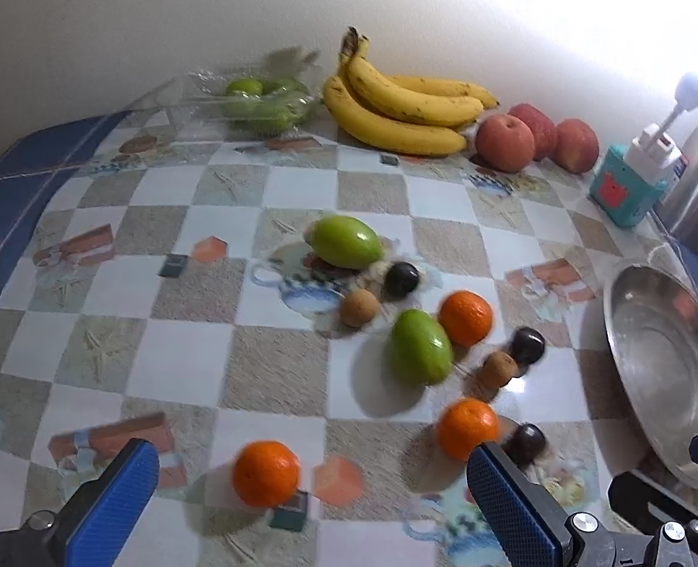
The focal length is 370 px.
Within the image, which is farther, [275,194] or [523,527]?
[275,194]

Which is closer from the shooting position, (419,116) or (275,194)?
(275,194)

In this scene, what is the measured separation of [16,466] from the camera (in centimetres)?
15.2

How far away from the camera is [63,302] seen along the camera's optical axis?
0.788 ft

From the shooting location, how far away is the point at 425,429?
0.212 m

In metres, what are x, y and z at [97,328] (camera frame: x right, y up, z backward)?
(-0.187, -0.029, -0.230)

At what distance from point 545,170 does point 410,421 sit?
399mm

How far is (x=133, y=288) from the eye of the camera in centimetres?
25.5

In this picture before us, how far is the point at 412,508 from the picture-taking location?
7.06 inches

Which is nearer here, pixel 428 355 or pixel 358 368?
pixel 428 355

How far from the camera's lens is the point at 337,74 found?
0.385 metres

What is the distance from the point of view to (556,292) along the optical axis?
0.296 metres

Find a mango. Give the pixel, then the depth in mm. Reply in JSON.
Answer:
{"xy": [419, 347], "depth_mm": 212}

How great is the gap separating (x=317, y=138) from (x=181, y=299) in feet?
0.836

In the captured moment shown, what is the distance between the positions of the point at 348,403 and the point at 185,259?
171mm

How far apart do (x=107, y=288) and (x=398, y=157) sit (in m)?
0.319

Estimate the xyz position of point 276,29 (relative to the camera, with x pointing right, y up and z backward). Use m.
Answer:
(-0.085, 0.349, -0.412)

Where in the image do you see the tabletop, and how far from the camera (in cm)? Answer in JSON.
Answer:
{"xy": [134, 330], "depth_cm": 23.3}

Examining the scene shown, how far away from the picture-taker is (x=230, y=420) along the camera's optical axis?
20.2 centimetres

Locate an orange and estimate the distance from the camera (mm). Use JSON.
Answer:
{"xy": [266, 474], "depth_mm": 159}
